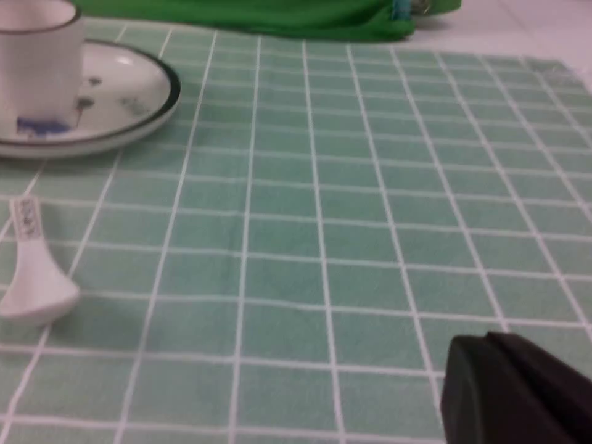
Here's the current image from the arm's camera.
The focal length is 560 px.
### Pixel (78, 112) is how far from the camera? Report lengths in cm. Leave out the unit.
43.6

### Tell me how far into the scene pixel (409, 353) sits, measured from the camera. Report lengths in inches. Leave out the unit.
11.4

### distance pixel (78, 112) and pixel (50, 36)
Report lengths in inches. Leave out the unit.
3.1

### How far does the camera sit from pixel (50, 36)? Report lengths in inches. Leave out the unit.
14.5

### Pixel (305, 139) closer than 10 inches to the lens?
no

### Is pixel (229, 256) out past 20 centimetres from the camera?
yes

